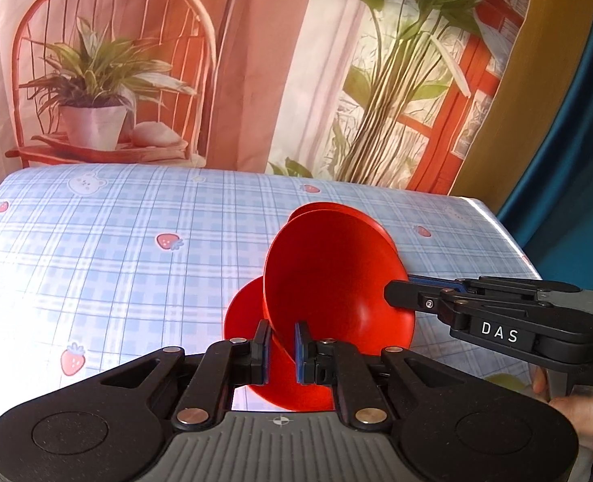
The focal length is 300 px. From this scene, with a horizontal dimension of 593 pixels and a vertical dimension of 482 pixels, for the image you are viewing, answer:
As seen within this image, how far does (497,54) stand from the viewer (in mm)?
375

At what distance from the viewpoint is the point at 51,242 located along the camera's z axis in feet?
0.788

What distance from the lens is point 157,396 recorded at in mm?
64

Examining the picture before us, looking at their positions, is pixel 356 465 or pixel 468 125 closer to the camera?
pixel 356 465

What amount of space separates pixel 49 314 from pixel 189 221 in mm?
178

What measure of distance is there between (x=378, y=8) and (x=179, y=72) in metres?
0.311

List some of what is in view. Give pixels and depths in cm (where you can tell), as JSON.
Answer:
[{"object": "red bowl", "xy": [328, 281], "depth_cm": 21.1}, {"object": "held bowl", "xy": [328, 207]}]

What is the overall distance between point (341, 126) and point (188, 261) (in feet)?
1.114

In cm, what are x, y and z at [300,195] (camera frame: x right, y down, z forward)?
(0.5, -6.1, 40.7)

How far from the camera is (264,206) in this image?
36.8cm

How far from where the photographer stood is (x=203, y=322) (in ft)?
0.757

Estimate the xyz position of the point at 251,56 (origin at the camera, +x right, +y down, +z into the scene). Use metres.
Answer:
(-0.062, -0.270, 0.381)

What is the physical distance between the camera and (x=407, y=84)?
424 mm

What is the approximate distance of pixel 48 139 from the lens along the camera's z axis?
391 millimetres

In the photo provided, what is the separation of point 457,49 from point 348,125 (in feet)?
0.801

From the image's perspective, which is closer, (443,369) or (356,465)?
(356,465)

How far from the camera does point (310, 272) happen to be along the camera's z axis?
20.6 cm

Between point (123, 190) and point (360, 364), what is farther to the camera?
point (123, 190)
